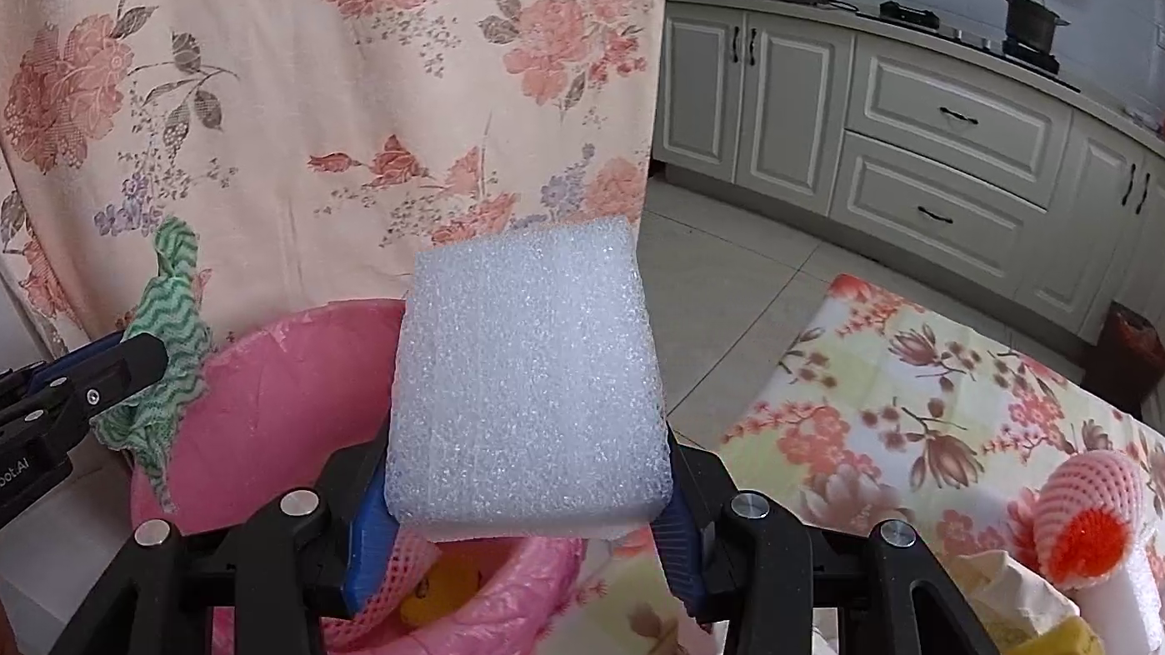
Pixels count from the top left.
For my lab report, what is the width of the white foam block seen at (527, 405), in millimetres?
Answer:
roughly 52 millimetres
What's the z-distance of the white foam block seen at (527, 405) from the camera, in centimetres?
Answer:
About 9 centimetres from the camera.
